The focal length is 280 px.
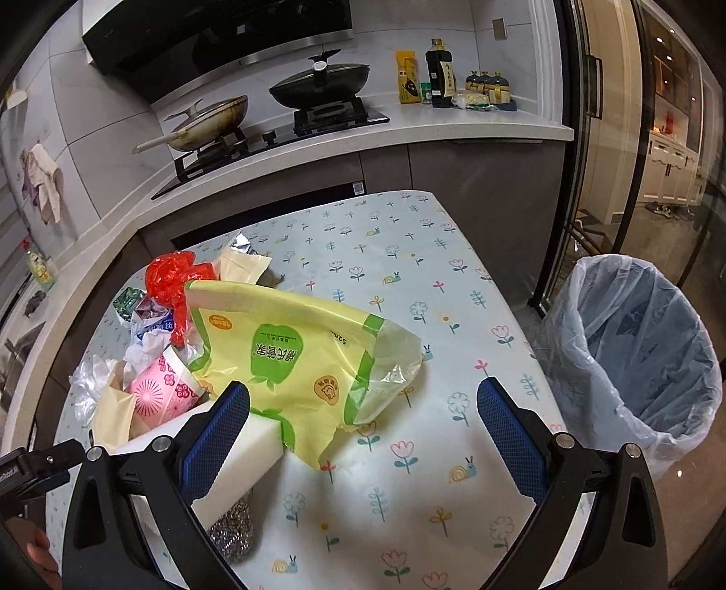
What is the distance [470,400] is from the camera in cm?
18.5

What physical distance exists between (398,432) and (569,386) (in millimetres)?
166

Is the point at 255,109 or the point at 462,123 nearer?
the point at 462,123

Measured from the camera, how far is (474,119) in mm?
580

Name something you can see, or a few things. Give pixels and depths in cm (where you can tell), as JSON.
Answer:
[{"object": "pink cup", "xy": [159, 395], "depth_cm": 18.8}, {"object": "lidded wok", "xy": [318, 82], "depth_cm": 57.1}, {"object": "pan", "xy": [213, 123], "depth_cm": 62.7}, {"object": "lined trash bin", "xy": [635, 363]}, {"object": "white sponge block", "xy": [236, 459], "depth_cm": 13.0}, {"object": "yellow-green wipes pack", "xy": [291, 359], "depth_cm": 17.1}]

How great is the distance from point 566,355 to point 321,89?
2.705 ft

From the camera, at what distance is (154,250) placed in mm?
682

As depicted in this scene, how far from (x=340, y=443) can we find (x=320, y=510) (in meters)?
0.052

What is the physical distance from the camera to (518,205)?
0.732m

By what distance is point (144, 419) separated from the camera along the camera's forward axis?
17.2 cm

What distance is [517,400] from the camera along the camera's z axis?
17.6cm

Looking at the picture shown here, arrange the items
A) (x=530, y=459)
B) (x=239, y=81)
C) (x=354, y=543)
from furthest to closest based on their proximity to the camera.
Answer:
(x=239, y=81)
(x=354, y=543)
(x=530, y=459)

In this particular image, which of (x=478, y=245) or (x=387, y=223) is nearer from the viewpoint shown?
(x=387, y=223)

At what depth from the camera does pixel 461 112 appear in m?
0.678

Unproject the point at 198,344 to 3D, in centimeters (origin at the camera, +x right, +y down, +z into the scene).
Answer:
(-13.4, 3.1, 19.6)

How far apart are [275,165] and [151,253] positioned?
49.9 centimetres

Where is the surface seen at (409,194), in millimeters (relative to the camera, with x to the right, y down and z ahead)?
(72, -179, 426)

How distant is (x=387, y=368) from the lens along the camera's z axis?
0.499ft
